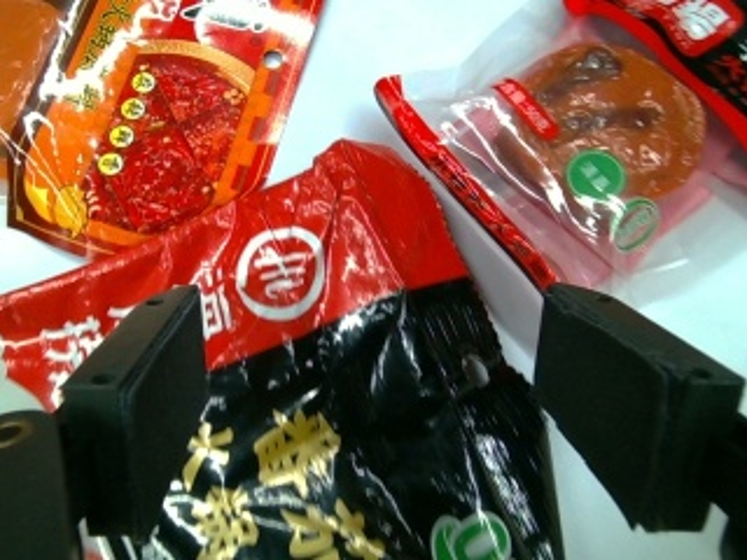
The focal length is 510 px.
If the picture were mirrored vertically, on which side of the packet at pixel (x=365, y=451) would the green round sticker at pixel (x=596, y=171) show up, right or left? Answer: right
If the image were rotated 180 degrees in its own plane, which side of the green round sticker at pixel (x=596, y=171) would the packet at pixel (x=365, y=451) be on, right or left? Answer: right
